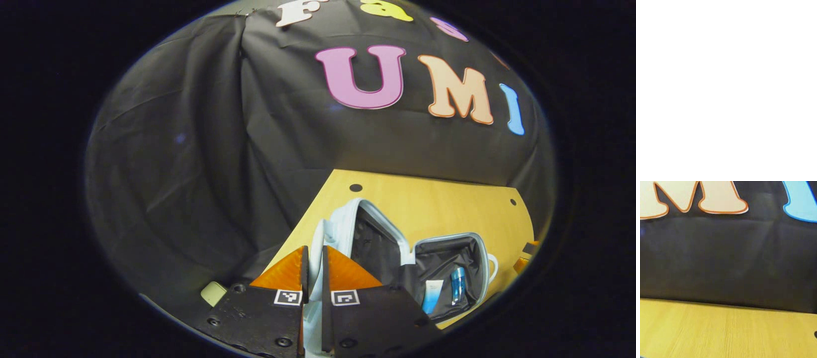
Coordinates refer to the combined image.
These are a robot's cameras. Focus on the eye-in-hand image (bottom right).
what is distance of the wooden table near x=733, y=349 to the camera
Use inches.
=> Estimated at 19.2 inches.
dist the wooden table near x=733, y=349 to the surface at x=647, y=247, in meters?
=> 0.455 meters
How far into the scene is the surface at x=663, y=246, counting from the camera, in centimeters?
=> Somewhere near 64.3 centimeters.
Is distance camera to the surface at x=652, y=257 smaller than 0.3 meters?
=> No.
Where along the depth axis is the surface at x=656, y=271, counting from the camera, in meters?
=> Somewhere near 0.661 meters.
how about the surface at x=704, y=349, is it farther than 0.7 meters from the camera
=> No.
